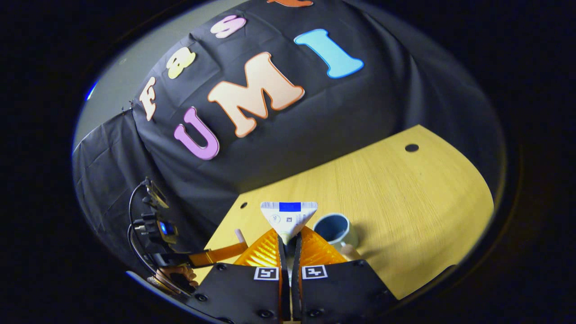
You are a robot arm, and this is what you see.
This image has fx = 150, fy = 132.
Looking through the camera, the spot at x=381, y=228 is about 24 cm away.
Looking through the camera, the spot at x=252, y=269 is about 6 cm away.
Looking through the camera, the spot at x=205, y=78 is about 46 cm away.
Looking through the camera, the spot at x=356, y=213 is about 32 cm away.
